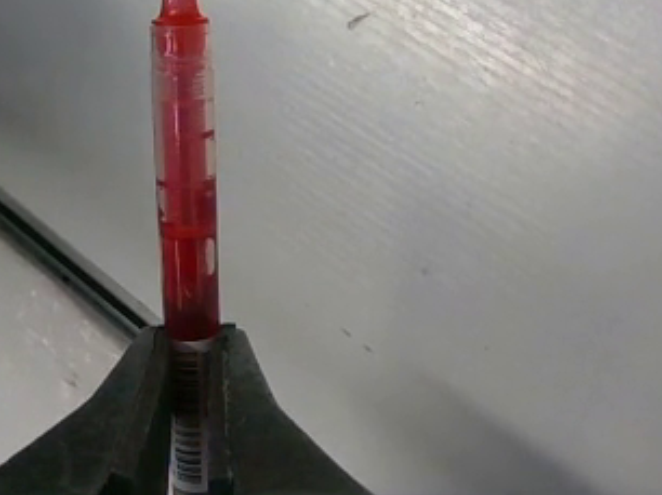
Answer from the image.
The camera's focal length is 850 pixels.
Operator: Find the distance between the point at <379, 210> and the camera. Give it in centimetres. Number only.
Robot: 23.9
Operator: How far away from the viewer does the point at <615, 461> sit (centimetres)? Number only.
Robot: 21.9
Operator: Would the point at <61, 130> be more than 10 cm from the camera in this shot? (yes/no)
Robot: Yes
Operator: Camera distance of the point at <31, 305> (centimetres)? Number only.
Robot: 27.4
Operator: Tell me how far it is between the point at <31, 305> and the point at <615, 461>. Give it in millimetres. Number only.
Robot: 181
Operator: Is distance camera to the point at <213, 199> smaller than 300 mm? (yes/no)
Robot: Yes
